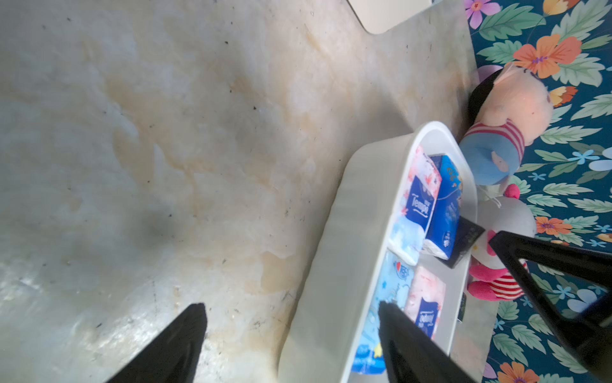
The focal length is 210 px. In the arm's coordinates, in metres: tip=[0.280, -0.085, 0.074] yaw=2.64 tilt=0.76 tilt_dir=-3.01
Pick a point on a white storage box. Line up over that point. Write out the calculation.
White storage box: at (317, 355)
Going straight down, the gripper lands at: (242, 269)
Offset right in the picture ≈ 0.030 m
Offset up in the picture ≈ -0.045 m
Picture right, in the arm's axes = (cos(yaw), sin(yaw)) = (cos(2.64), sin(2.64)) = (-0.877, 0.481)
Picture up, in the arm's axes = (-sin(yaw), cos(yaw)) = (-0.481, -0.877)
Move = offset right * picture right + offset up * picture up = 0.030 * (-0.877, 0.481) + (-0.045) * (-0.481, -0.877) = (-0.005, 0.054) m
Goal = tip + move = (0.280, -0.085) + (-0.005, 0.054) = (0.275, -0.031) m
Length of the move = sqrt((-0.005)^2 + 0.054^2) = 0.054 m
Already lined up (within 0.02 m)? 0.054 >= 0.02, so no
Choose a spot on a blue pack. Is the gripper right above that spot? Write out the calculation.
Blue pack: at (396, 275)
Going straight down, the gripper lands at: (242, 269)
Offset right in the picture ≈ 0.082 m
Offset up in the picture ≈ -0.004 m
Picture right, in the arm's axes = (cos(yaw), sin(yaw)) = (cos(2.64), sin(2.64)) = (-0.877, 0.481)
Picture up, in the arm's axes = (-sin(yaw), cos(yaw)) = (-0.481, -0.877)
Move = offset right * picture right + offset up * picture up = 0.082 * (-0.877, 0.481) + (-0.004) * (-0.481, -0.877) = (-0.070, 0.043) m
Goal = tip + move = (0.280, -0.085) + (-0.070, 0.043) = (0.210, -0.042) m
Length of the move = sqrt((-0.070)^2 + 0.043^2) = 0.082 m
Lined up (within 0.02 m)? 0.082 >= 0.02, so no
